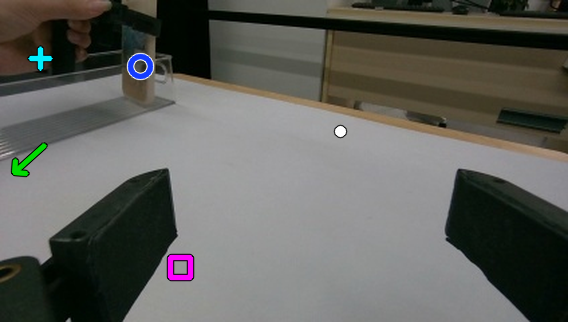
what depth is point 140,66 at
about 41.2 centimetres
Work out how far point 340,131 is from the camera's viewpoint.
about 40.1 centimetres
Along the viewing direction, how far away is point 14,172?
about 28.5 centimetres
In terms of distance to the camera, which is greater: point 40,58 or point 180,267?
point 40,58
